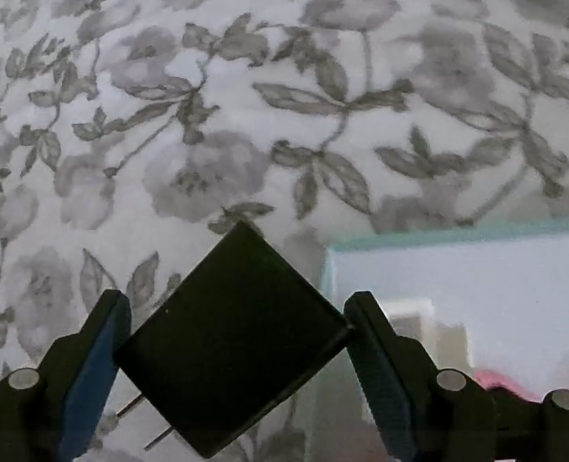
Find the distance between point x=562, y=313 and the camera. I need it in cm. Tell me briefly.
Somewhere near 17.1 centimetres.
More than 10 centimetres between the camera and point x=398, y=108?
yes
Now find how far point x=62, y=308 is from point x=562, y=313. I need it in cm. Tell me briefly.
Looks like 27.3 centimetres.
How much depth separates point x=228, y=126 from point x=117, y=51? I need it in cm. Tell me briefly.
Roughly 4.3 centimetres farther from the camera.
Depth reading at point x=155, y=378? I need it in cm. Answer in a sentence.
It's roughly 10.1 centimetres from the lens.
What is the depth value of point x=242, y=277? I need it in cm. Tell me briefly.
10.2 centimetres from the camera.
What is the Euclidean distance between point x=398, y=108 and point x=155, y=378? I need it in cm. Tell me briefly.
18.9 centimetres or so.
